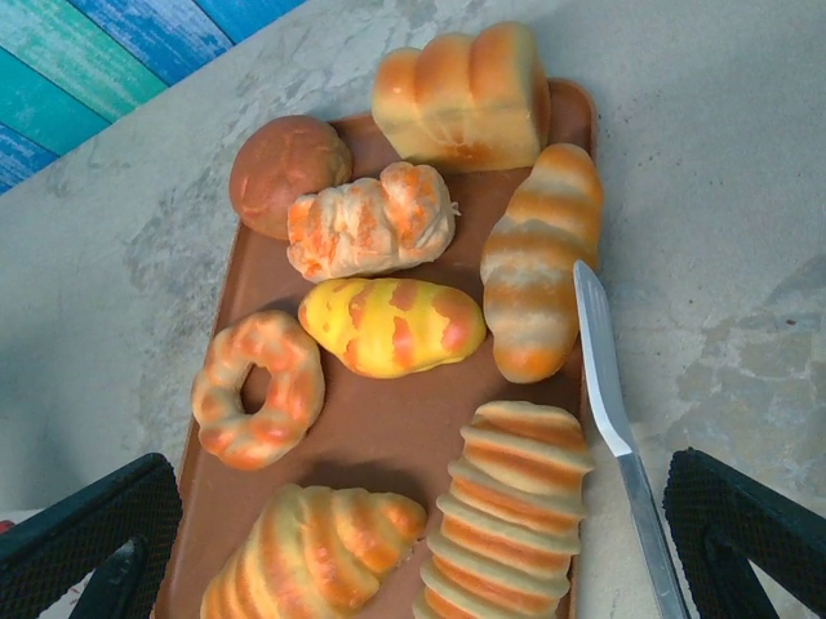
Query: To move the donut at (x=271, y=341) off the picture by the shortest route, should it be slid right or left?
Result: left
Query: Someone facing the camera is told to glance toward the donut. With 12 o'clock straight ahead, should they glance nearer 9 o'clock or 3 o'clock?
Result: 3 o'clock
